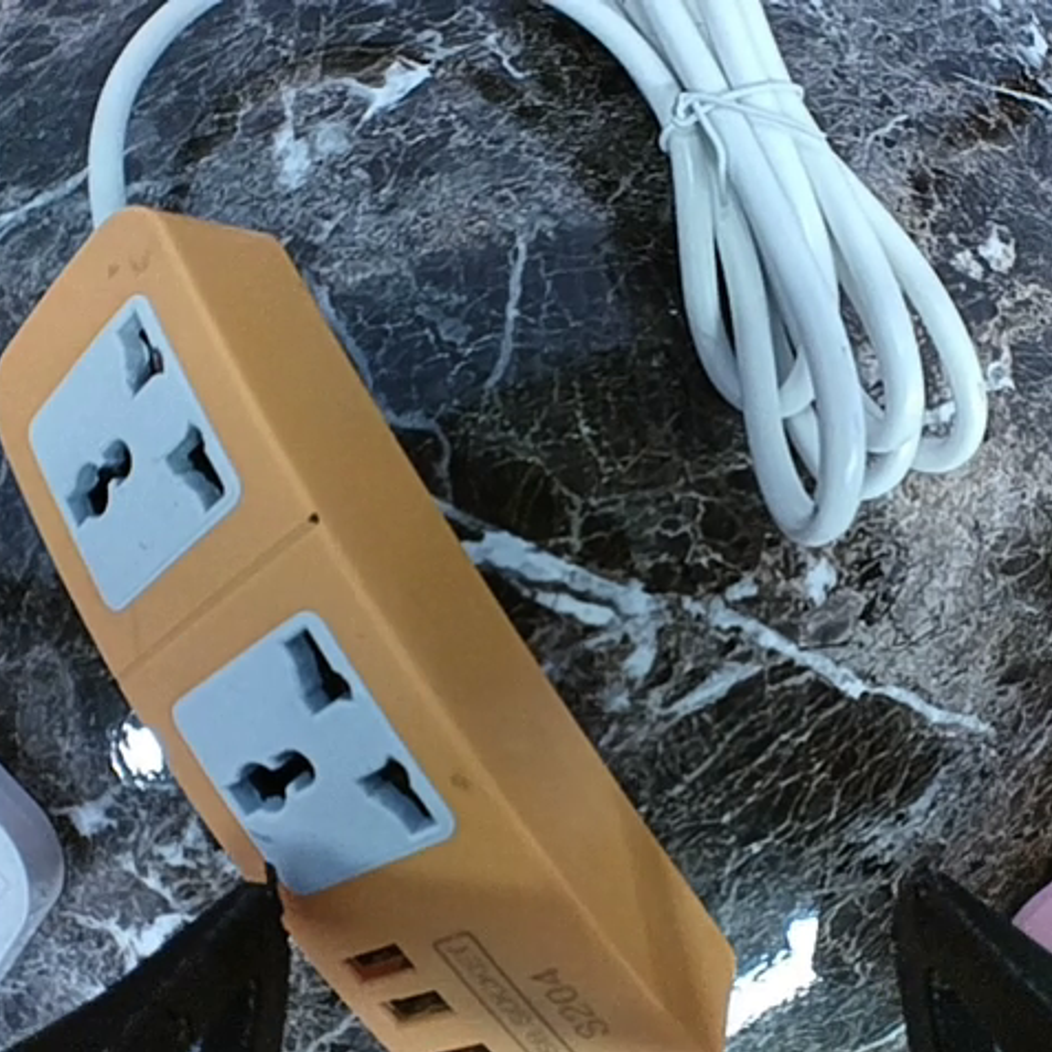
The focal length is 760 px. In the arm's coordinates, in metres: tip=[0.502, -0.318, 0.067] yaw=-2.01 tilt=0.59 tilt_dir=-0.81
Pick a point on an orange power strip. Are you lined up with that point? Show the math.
Orange power strip: at (318, 664)
Spot straight below the gripper: (601, 933)
Gap right in the image ≈ -0.035 m
Gap up in the image ≈ 0.038 m
Image right, in the arm's axes = (cos(yaw), sin(yaw)) = (cos(-2.01), sin(-2.01)) = (-0.425, -0.905)
Image up, in the arm's axes = (-sin(yaw), cos(yaw)) = (0.905, -0.425)
Move = gap right × image right + gap up × image up = -0.035 × (-0.425, -0.905) + 0.038 × (0.905, -0.425) = (0.049, 0.016) m
New position = tip + move = (0.502, -0.318) + (0.049, 0.016) = (0.551, -0.302) m
Length of the move = √(0.049² + 0.016²) = 0.052 m
Lined up (within 0.02 m)? 0.052 ≥ 0.02, so no
